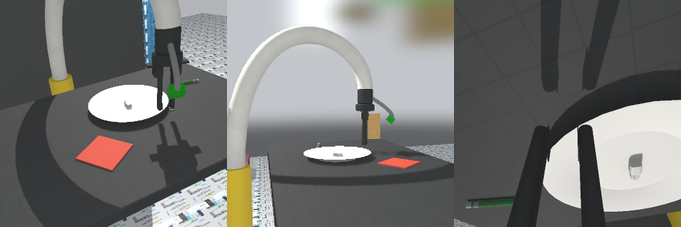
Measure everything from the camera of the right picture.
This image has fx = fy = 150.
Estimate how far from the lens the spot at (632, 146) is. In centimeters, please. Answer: 17.6 centimeters.
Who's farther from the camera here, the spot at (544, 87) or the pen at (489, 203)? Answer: The pen at (489, 203).
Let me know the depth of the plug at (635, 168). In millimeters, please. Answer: 184 millimeters.
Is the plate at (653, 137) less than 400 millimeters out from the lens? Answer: Yes.
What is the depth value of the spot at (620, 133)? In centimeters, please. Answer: 16.0 centimeters.
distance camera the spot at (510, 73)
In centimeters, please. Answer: 12.4 centimeters.
